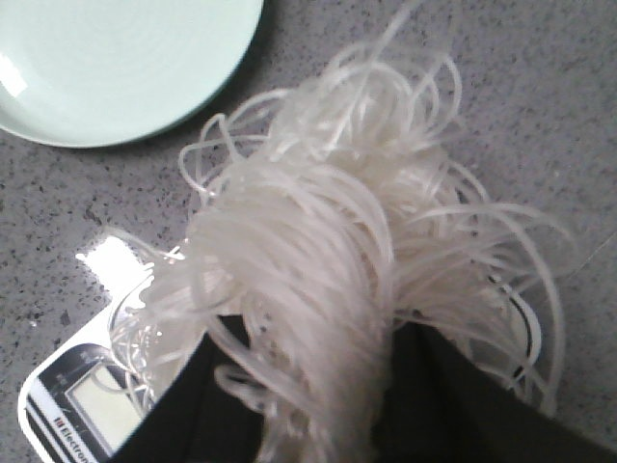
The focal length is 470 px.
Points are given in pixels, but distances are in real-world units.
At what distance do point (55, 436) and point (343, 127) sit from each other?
0.187m

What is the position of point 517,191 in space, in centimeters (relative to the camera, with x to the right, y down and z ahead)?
(11.0, -1.5, 24.9)

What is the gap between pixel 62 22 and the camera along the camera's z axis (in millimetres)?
273

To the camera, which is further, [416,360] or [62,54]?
[62,54]

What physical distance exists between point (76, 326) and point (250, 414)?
0.189m

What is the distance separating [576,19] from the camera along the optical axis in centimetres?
26.9

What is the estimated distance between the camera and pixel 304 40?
0.269 meters

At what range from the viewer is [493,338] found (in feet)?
0.685

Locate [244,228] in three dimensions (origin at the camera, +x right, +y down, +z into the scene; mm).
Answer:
(-15, 2, 116)

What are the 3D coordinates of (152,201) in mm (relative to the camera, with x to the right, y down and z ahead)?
(-81, -10, 253)

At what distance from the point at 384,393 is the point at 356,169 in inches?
2.47

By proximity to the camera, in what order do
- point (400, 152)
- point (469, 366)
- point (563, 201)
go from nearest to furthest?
point (469, 366)
point (400, 152)
point (563, 201)

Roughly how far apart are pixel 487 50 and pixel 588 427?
19.9 cm

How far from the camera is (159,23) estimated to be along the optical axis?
27.0 centimetres

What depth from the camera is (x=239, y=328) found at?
0.102 m

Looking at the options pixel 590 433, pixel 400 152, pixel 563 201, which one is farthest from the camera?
pixel 563 201

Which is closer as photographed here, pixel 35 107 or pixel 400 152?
pixel 400 152

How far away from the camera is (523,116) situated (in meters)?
0.258

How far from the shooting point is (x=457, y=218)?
140 millimetres

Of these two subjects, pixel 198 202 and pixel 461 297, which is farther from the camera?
pixel 198 202

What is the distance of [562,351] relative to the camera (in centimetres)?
23.0

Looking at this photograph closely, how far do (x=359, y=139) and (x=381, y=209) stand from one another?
0.104ft

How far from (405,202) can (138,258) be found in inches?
6.51
